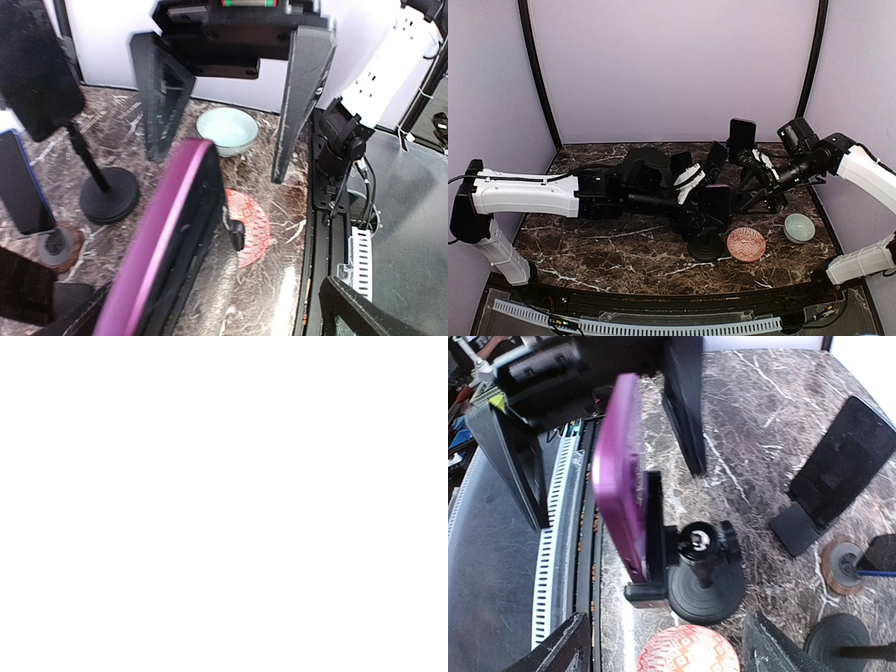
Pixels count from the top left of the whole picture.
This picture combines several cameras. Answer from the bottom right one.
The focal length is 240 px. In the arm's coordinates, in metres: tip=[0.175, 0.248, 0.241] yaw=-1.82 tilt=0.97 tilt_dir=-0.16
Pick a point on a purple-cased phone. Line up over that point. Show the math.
Purple-cased phone: at (618, 472)
Spot straight below the gripper: (689, 627)
Offset right in the picture ≈ -0.001 m
Offset up in the picture ≈ 0.032 m
Picture right, in the arm's axes = (cos(yaw), sin(yaw)) = (cos(-1.82), sin(-1.82)) = (-0.247, -0.969)
Picture up, in the arm's axes = (-sin(yaw), cos(yaw)) = (0.969, -0.247)
Move = offset right * picture right + offset up * picture up = -0.001 * (-0.247, -0.969) + 0.032 * (0.969, -0.247) = (0.031, -0.007) m
Goal = tip + move = (0.175, 0.248) + (0.031, -0.007) = (0.206, 0.241) m
Length of the move = sqrt(0.031^2 + (-0.007)^2) = 0.032 m
Lined up already (within 0.02 m)? 0.032 >= 0.02, so no
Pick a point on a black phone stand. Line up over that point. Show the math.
Black phone stand: at (704, 590)
Spot straight below the gripper: (689, 627)
Offset right in the picture ≈ 0.020 m
Offset up in the picture ≈ 0.051 m
Picture right, in the arm's axes = (cos(yaw), sin(yaw)) = (cos(-1.82), sin(-1.82)) = (-0.247, -0.969)
Picture up, in the arm's axes = (-sin(yaw), cos(yaw)) = (0.969, -0.247)
Move = offset right * picture right + offset up * picture up = 0.020 * (-0.247, -0.969) + 0.051 * (0.969, -0.247) = (0.044, -0.032) m
Goal = tip + move = (0.175, 0.248) + (0.044, -0.032) = (0.219, 0.216) m
Length of the move = sqrt(0.044^2 + (-0.032)^2) = 0.054 m
Lined up already (within 0.02 m)? 0.054 >= 0.02, so no
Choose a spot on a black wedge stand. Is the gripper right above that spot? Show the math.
Black wedge stand: at (840, 472)
Spot straight below the gripper: (689, 627)
Offset right in the picture ≈ 0.172 m
Offset up in the picture ≈ 0.126 m
Picture right, in the arm's axes = (cos(yaw), sin(yaw)) = (cos(-1.82), sin(-1.82)) = (-0.247, -0.969)
Picture up, in the arm's axes = (-sin(yaw), cos(yaw)) = (0.969, -0.247)
Move = offset right * picture right + offset up * picture up = 0.172 * (-0.247, -0.969) + 0.126 * (0.969, -0.247) = (0.080, -0.198) m
Goal = tip + move = (0.175, 0.248) + (0.080, -0.198) = (0.255, 0.050) m
Length of the move = sqrt(0.080^2 + (-0.198)^2) = 0.214 m
Lined up (within 0.02 m)? 0.214 >= 0.02, so no
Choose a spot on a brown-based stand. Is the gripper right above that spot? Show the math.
Brown-based stand: at (843, 563)
Spot straight below the gripper: (689, 627)
Offset right in the picture ≈ 0.235 m
Offset up in the picture ≈ 0.060 m
Picture right, in the arm's axes = (cos(yaw), sin(yaw)) = (cos(-1.82), sin(-1.82)) = (-0.247, -0.969)
Picture up, in the arm's axes = (-sin(yaw), cos(yaw)) = (0.969, -0.247)
Move = offset right * picture right + offset up * picture up = 0.235 * (-0.247, -0.969) + 0.060 * (0.969, -0.247) = (0.000, -0.243) m
Goal = tip + move = (0.175, 0.248) + (0.000, -0.243) = (0.175, 0.005) m
Length of the move = sqrt(0.000^2 + (-0.243)^2) = 0.243 m
Lined up (within 0.02 m)? 0.243 >= 0.02, so no
